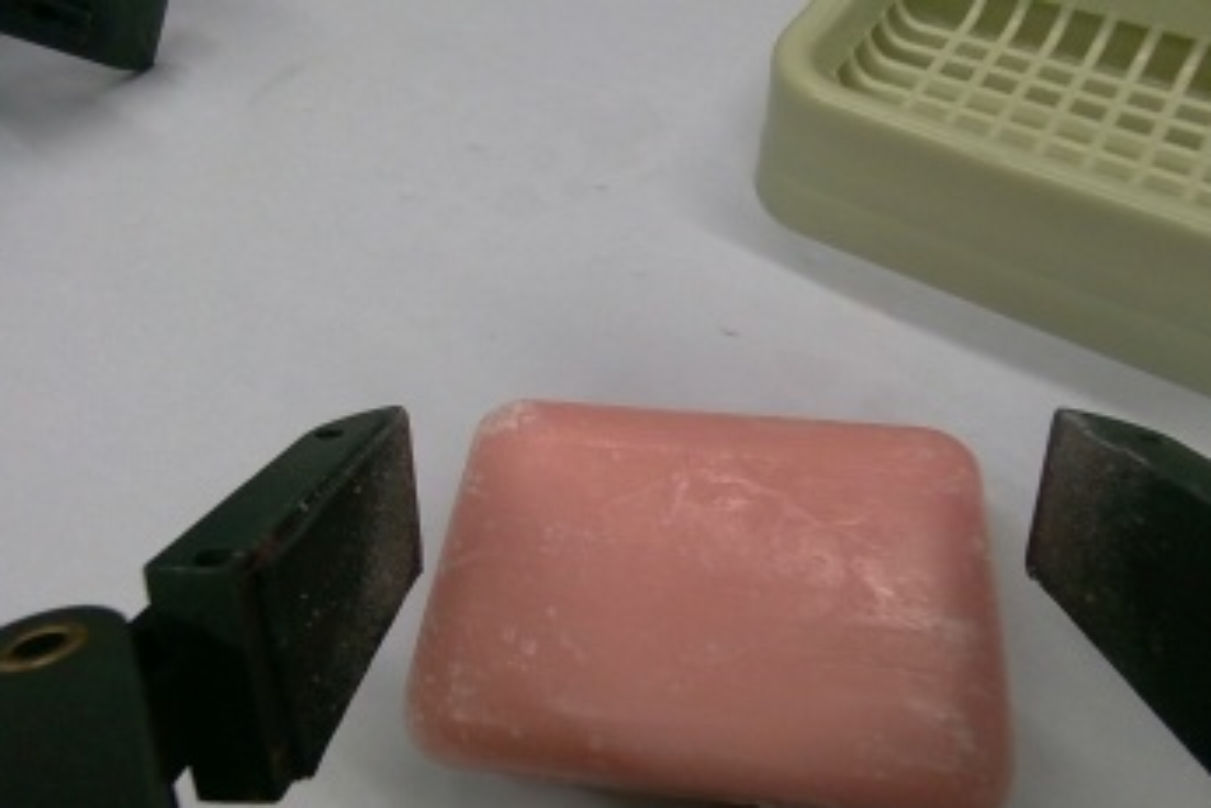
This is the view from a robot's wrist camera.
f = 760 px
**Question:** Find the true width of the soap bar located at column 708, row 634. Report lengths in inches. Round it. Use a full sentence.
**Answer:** A gripper closing on the soap bar located at column 708, row 634 needs an opening of about 2 inches.

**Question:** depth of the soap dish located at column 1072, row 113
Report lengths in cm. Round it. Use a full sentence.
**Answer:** The soap dish located at column 1072, row 113 has a depth from the camera of 16 centimetres.

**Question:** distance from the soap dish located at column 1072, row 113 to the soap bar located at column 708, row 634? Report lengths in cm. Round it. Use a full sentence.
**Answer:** The real-world distance between the soap dish located at column 1072, row 113 and the soap bar located at column 708, row 634 is approximately 14 centimetres.

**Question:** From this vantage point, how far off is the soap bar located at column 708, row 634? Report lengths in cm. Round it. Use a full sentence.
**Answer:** The soap bar located at column 708, row 634 lies at roughly 10 centimetres from the camera.

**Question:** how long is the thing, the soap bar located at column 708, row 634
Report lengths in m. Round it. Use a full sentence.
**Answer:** The true length of the soap bar located at column 708, row 634, not its pixel size, is 0.07 metres.

